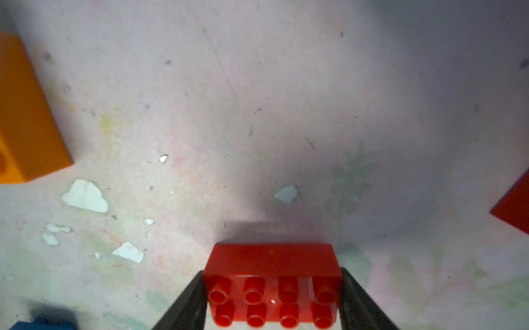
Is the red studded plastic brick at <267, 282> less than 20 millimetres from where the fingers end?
Yes
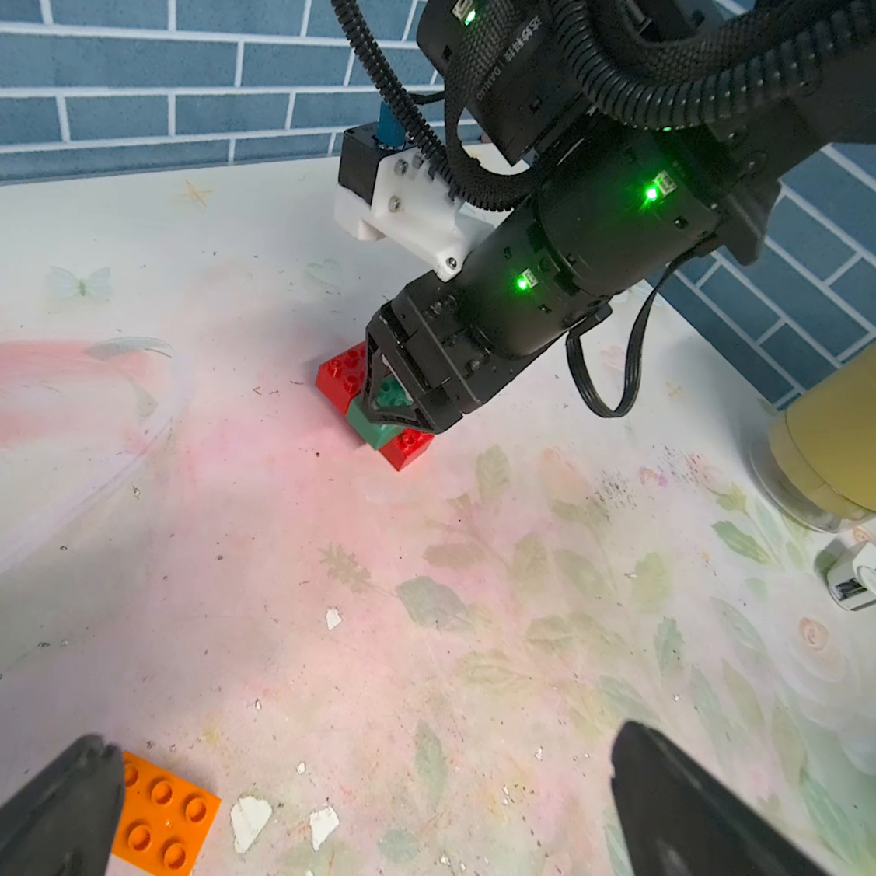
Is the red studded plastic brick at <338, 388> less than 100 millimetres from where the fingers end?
No
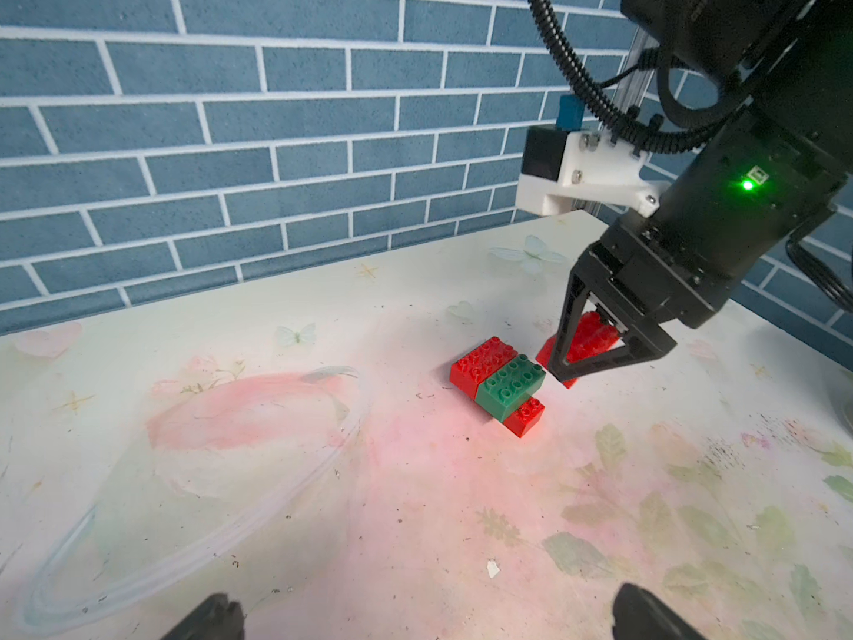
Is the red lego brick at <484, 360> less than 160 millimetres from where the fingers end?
No
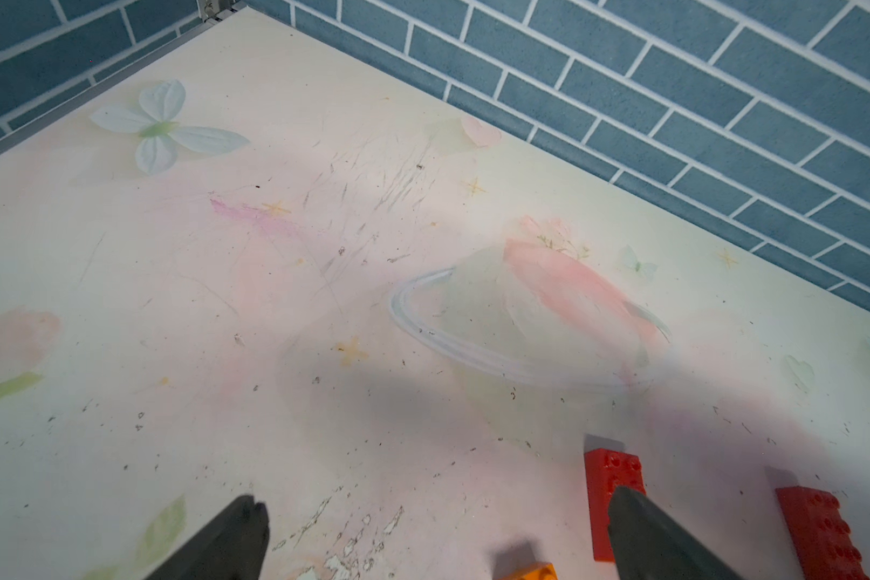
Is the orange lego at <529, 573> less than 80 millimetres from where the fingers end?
No
